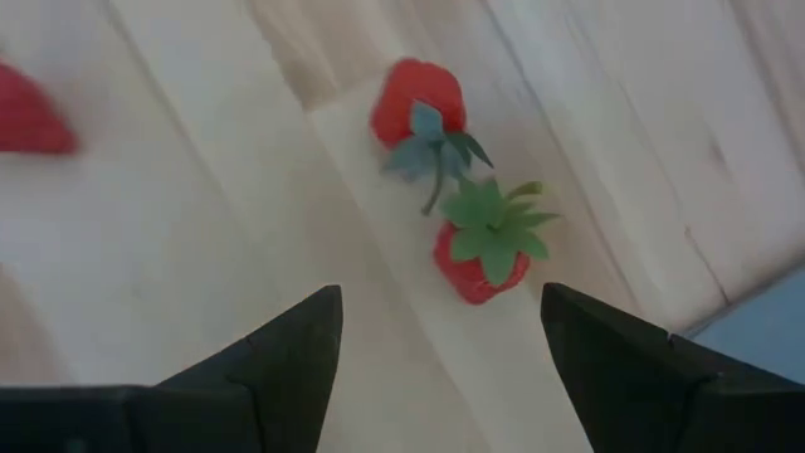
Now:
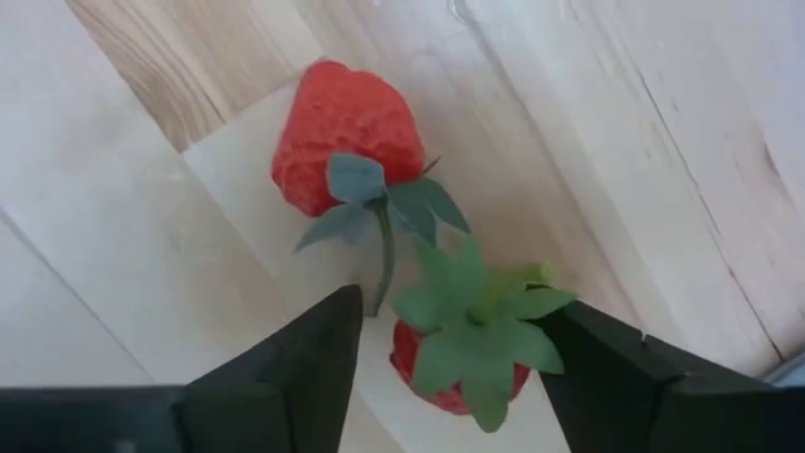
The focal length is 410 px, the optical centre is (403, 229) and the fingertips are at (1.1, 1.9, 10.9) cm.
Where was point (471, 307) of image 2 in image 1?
[489, 222]
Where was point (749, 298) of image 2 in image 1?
[703, 255]
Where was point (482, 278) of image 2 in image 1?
[500, 203]
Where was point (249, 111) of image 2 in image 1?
[352, 90]
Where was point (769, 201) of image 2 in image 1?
[717, 180]
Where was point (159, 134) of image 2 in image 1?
[294, 100]
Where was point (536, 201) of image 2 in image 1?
[543, 166]
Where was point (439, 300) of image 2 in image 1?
[469, 210]
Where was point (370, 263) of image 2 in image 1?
[425, 191]
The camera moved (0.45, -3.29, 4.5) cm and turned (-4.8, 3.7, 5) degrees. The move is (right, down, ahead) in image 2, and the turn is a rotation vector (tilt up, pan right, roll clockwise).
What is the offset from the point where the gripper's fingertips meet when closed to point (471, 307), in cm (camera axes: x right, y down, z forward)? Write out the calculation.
Match in image 1: (489, 222)
Lens distortion: small
With the camera's turn undone = (489, 222) rotated by (4.8, -3.7, -5) degrees = (460, 182)
Disparity in y = 182 - 307 = -125 px
Pixels from centre = 182 - 229 = -47 px
Depth = (focal length * move down - pixels from centre * move ahead) / disparity = (410 * (-3.29) - (-47) * 4.5) / (-125) = (-1348.9 - (-211.5)) / (-125) = -1137.4 / (-125) = 9.1 cm
Right of the camera = (x - centre x) * depth / focal length = (471 - 403) * 9.1 / 410 = 1.5 cm
Down from the camera = (y - centre y) * depth / focal length = (307 - 229) * 9.1 / 410 = 1.7 cm
From the fingertips = (right, down, depth) - fingertips = (1.5, 1.7, 9.1) - (1.1, 1.9, 10.9) = (0.4, -0.2, -1.8) cm
Is that point where the fingertips would close? yes
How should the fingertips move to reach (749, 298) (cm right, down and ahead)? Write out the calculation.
Match in image 1: (703, 255)
Lens distortion: small
With the camera's turn undone = (703, 255) rotated by (4.8, -3.7, -5) degrees = (664, 196)
Disparity in y = 196 - 298 = -102 px
Pixels from centre = 196 - 229 = -33 px
Depth = (focal length * move down - pixels from centre * move ahead) / disparity = (410 * (-3.29) - (-33) * 4.5) / (-102) = (-1348.9 - (-148.5)) / (-102) = -1200.4 / (-102) = 11.8 cm
Right of the camera = (x - centre x) * depth / focal length = (749 - 403) * 11.8 / 410 = 10.0 cm
Down from the camera = (y - centre y) * depth / focal length = (298 - 229) * 11.8 / 410 = 2.0 cm
From the fingertips = (right, down, depth) - fingertips = (10.0, 2.0, 11.8) - (1.1, 1.9, 10.9) = (8.9, 0.1, 0.9) cm
Is that point where the fingertips would close? no
